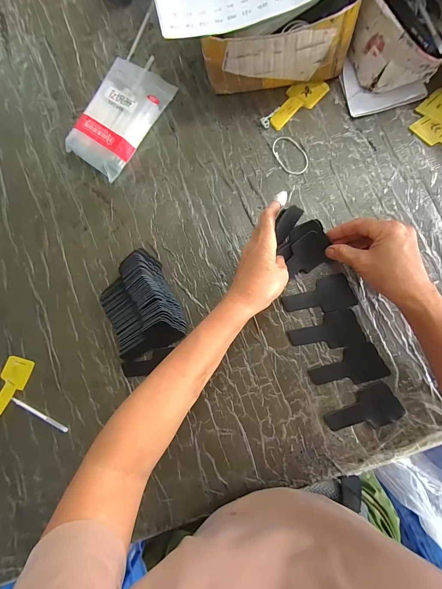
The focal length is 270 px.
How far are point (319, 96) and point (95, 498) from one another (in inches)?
21.53

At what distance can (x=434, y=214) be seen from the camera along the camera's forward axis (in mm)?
353

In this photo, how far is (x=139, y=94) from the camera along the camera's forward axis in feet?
1.369

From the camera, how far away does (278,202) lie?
32.5 cm

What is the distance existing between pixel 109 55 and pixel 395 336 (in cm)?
62.1

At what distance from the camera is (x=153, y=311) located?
36.2cm

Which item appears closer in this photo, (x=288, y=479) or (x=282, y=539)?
(x=282, y=539)

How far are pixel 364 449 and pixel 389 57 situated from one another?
49.2 cm

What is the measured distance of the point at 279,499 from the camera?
0.999ft

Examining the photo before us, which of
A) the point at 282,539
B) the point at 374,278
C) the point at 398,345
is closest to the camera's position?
the point at 282,539

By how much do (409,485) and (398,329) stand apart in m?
0.337

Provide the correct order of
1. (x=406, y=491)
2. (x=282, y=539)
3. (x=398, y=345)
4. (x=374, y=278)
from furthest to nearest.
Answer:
(x=406, y=491) > (x=398, y=345) > (x=374, y=278) > (x=282, y=539)

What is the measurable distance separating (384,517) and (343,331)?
0.273 metres

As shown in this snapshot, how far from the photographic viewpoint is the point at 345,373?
35.1 cm

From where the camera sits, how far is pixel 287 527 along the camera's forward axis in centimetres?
25.2

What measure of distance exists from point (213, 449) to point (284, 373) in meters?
0.139

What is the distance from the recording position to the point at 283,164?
393mm

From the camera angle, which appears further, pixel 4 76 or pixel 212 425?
pixel 4 76

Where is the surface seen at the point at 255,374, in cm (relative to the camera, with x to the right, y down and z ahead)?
(4.8, 10.9, 36.9)

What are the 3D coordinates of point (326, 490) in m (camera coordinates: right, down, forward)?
(0.138, 0.257, 0.353)

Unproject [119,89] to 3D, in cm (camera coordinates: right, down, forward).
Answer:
(-15.7, -31.7, 41.7)

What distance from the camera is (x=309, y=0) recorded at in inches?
12.57
